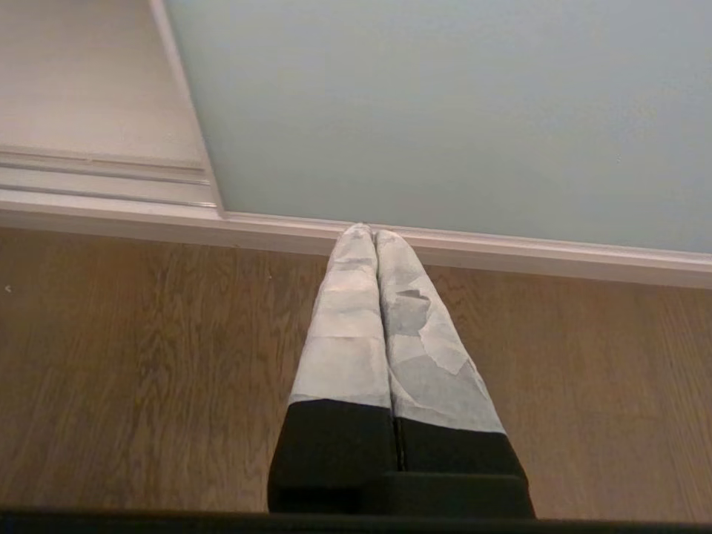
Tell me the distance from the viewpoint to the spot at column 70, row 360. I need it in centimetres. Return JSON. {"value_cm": 64.7}
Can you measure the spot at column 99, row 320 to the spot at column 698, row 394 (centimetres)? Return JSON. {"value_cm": 89.6}
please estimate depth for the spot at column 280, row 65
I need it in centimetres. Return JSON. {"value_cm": 45.2}
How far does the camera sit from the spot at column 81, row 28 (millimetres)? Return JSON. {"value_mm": 814}
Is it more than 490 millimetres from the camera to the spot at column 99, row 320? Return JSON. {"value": true}
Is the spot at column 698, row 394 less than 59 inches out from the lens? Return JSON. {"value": true}
